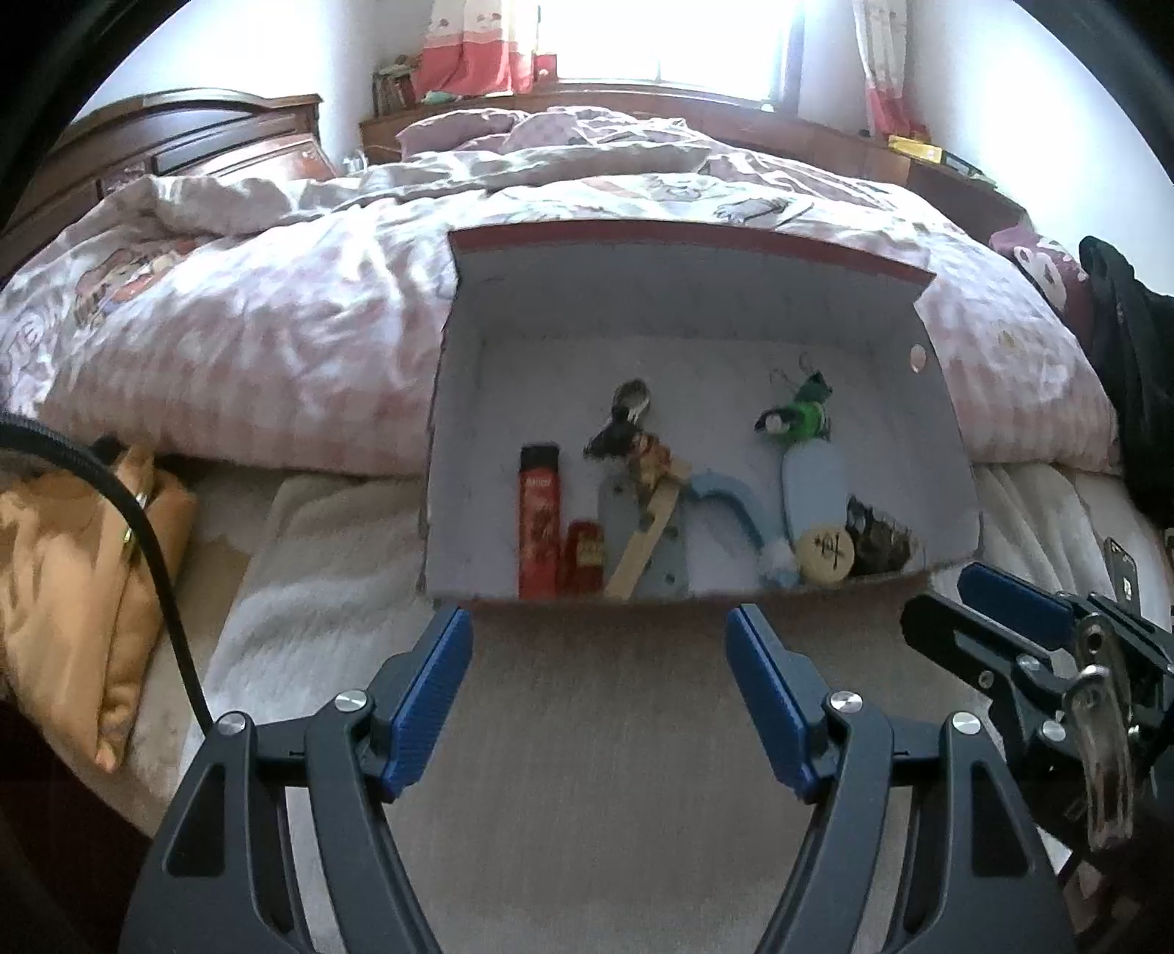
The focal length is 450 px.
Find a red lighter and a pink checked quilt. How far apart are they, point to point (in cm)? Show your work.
Red lighter: at (539, 521), depth ≈ 21.6 cm
Pink checked quilt: at (257, 344), depth ≈ 23.5 cm
Offset across the image ≈ 23.8 cm
Depth offset = 23.5 - 21.6 = 1.9 cm
Straight-line distance = √(offset across the image² + depth offset²) = √(23.8² + 1.9²) = 23.9 cm
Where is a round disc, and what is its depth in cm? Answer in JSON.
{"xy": [826, 553], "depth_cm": 19.8}
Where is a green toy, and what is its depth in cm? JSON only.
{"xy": [803, 418], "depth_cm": 22.2}
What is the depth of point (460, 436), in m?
0.224
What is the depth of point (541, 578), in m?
0.207
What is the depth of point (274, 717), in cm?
16.3
